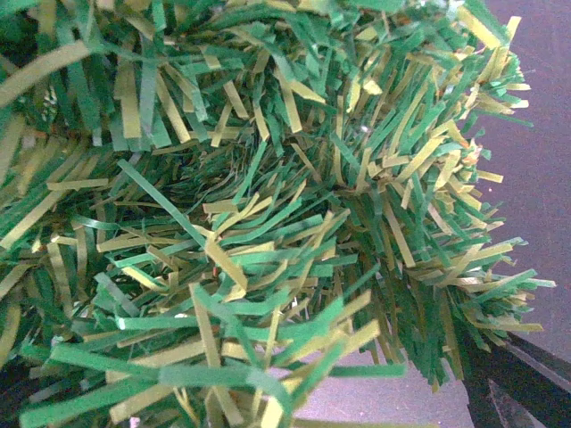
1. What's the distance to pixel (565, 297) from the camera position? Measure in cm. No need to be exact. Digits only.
25
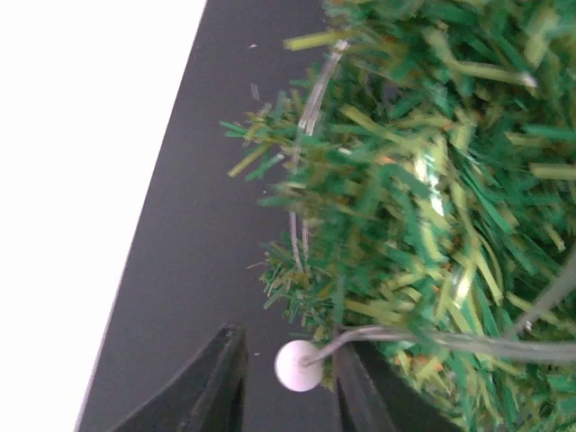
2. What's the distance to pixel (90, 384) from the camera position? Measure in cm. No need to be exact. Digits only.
52
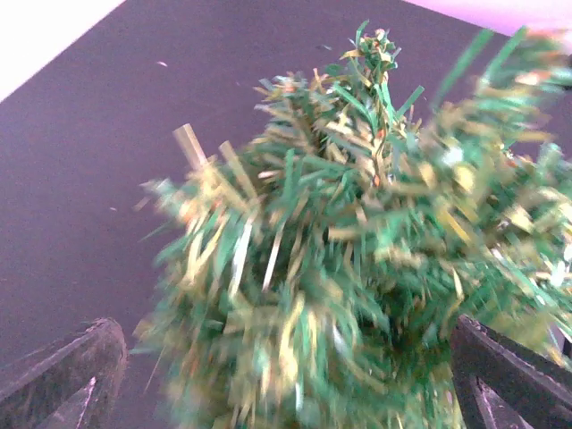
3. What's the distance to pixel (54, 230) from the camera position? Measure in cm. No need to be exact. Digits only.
37
